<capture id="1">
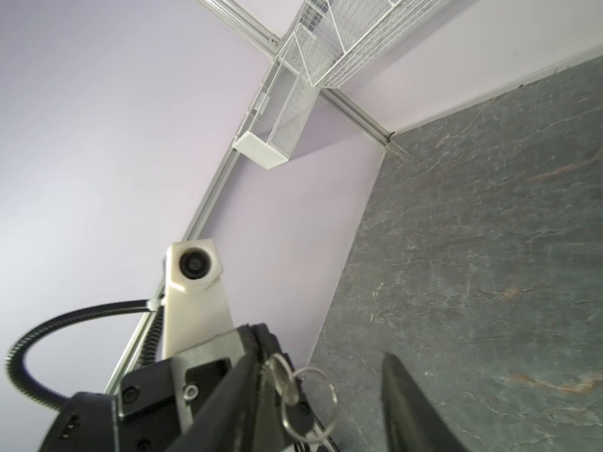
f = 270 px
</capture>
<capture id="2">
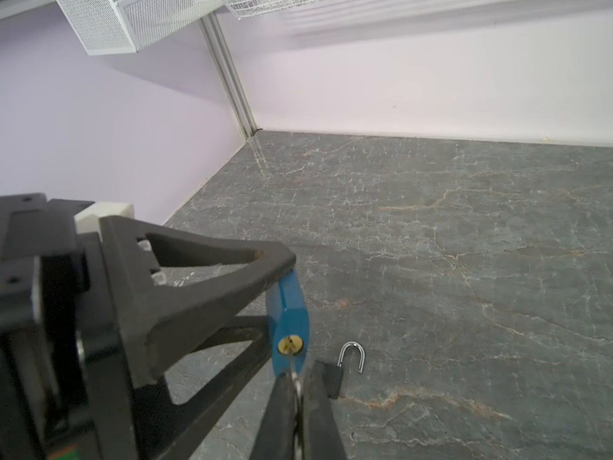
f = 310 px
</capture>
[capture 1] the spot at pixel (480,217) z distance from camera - 442 millimetres.
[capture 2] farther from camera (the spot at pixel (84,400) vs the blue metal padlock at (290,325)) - The blue metal padlock at (290,325).
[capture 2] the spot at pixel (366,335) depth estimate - 362 millimetres.
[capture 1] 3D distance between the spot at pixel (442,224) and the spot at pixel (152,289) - 618 millimetres.
